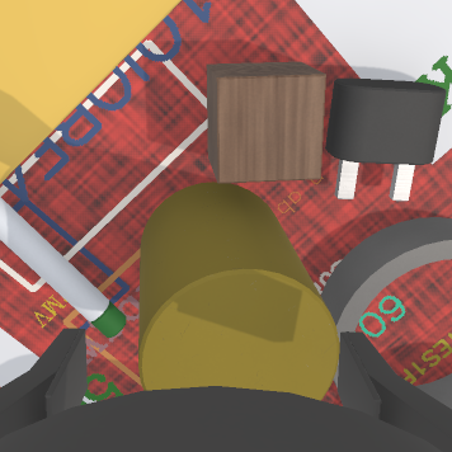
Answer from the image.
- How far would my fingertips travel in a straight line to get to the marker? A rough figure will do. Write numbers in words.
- One hundred six millimetres
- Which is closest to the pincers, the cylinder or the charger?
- The cylinder
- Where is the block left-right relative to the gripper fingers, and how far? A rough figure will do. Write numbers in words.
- Right seventeen millimetres
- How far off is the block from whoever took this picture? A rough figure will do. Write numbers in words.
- Two hundred millimetres
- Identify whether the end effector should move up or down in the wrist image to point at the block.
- Up
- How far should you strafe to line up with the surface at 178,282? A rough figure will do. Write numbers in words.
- Left ten millimetres
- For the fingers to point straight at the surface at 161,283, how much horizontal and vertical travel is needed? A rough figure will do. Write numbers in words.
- Left fifteen millimetres and up twelve millimetres
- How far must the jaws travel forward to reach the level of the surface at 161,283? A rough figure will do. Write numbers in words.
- Twenty-five millimetres
